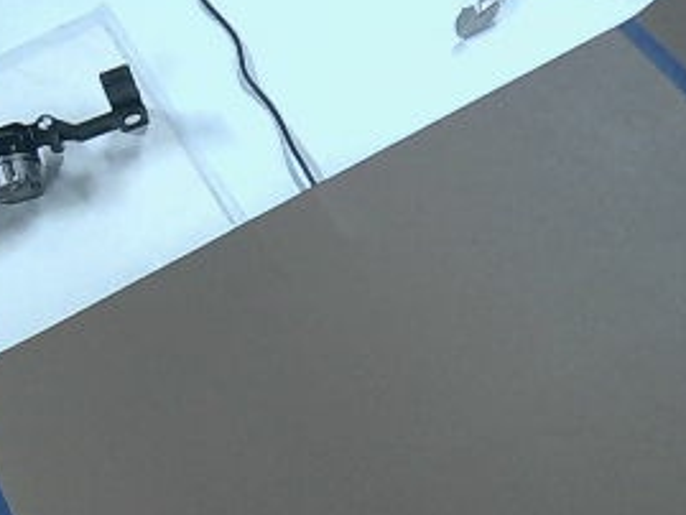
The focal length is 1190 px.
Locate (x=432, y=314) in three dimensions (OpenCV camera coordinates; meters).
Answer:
(0.042, 0.027, 0.567)

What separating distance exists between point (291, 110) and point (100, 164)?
0.428ft

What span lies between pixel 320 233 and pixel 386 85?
223 millimetres

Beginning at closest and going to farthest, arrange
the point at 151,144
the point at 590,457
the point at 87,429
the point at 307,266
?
the point at 590,457 < the point at 87,429 < the point at 307,266 < the point at 151,144

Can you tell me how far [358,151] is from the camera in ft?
2.517

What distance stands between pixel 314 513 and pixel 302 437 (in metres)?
0.039

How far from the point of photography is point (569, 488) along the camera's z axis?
1.672 feet

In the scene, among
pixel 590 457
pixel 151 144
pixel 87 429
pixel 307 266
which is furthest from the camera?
pixel 151 144

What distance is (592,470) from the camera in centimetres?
51.3

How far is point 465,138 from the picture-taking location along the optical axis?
62.6 centimetres

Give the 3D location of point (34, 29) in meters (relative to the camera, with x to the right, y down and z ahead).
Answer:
(-0.220, -0.162, 0.857)

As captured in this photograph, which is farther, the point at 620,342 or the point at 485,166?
the point at 485,166

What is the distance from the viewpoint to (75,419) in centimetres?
55.6

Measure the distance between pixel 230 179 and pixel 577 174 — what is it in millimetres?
248

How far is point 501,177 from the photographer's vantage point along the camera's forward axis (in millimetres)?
609

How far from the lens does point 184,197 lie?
760mm

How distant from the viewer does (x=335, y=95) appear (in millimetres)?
796

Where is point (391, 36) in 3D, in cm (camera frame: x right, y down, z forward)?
(3.2, -14.7, 82.0)

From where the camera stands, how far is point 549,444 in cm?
52.3

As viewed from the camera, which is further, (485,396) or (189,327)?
(189,327)

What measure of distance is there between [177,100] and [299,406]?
1.074 feet

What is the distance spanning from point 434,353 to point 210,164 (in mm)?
275

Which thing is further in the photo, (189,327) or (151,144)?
(151,144)
